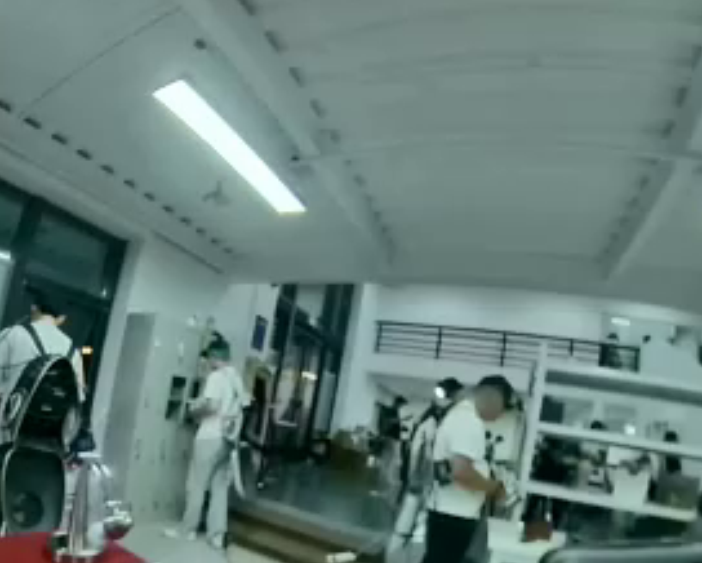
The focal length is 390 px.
In this image, the depth of pixel x=202, y=220 is roughly 3.76 m.
The estimated depth of pixel x=334, y=65 from the camera is 1.98 m.
From where the picture was taken, pixel x=406, y=280 is about 3.90 m away.
Pixel x=122, y=442 is at a depth of 2.61 m.
